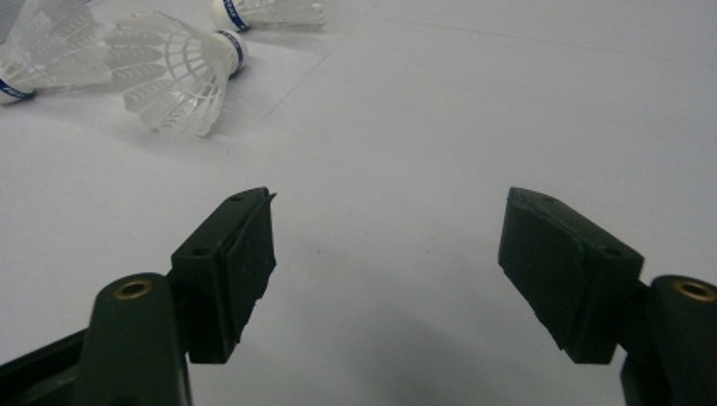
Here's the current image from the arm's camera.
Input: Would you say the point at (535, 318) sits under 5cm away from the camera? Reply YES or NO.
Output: NO
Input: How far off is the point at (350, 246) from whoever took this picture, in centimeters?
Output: 16.0cm
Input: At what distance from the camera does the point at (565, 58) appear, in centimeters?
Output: 23.2cm
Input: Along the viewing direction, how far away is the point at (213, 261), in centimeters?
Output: 6.7cm
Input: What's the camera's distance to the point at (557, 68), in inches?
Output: 8.9in
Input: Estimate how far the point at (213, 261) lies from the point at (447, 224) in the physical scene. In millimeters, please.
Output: 116mm
